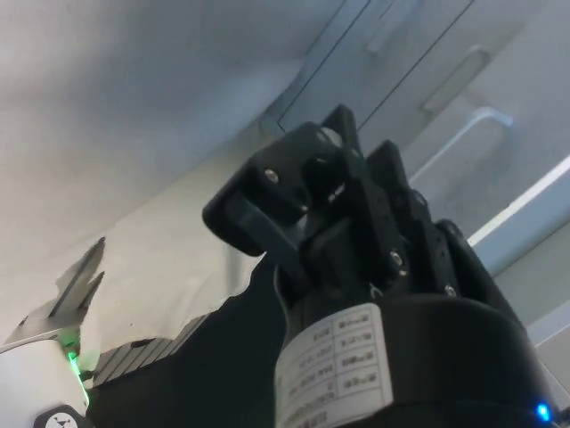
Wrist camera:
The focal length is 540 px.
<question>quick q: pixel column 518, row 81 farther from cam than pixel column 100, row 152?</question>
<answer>no</answer>
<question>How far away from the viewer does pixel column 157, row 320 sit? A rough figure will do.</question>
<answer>approx. 0.92 m</answer>
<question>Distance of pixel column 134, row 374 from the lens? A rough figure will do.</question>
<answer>approx. 1.13 m</answer>
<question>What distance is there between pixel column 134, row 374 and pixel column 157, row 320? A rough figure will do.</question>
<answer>approx. 0.27 m</answer>
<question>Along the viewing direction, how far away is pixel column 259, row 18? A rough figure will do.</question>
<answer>approx. 0.46 m</answer>
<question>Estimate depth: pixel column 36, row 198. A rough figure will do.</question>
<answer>approx. 0.47 m</answer>
